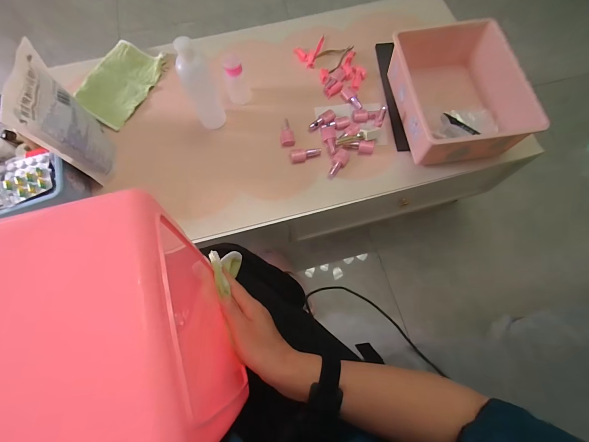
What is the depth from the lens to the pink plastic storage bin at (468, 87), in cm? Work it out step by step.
Opposite edges: (446, 25), (486, 158)
True size across the view ≈ 32.1 cm
Apparent size = √((486 − 446)² + (158 − 25)²) = 139 px
Focal length ≈ 280 px
Distance = focal length × true size / apparent size = 280 × 32.1 / 139 = 64.7 cm
